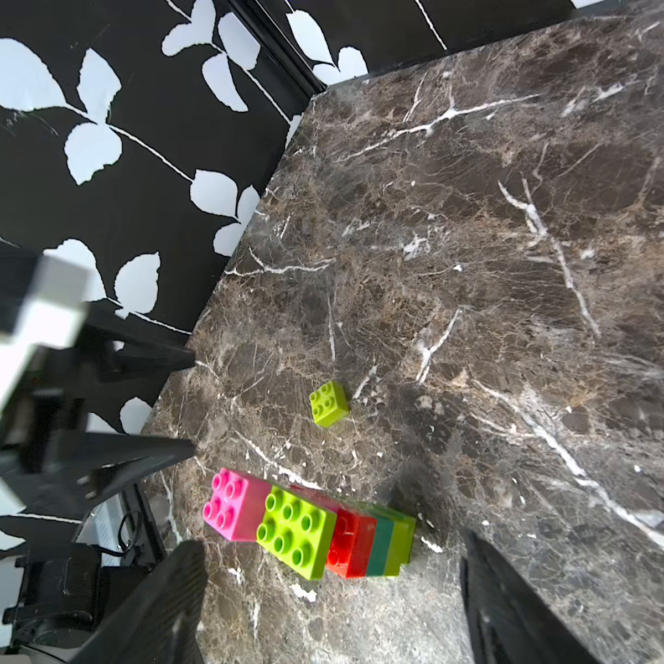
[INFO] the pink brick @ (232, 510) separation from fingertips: 141 millimetres
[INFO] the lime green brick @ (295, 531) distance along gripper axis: 77 millimetres
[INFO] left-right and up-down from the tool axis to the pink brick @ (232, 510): Left 58 millimetres, then down 91 millimetres
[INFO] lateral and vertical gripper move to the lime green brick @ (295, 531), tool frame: Left 20 millimetres, then down 91 millimetres
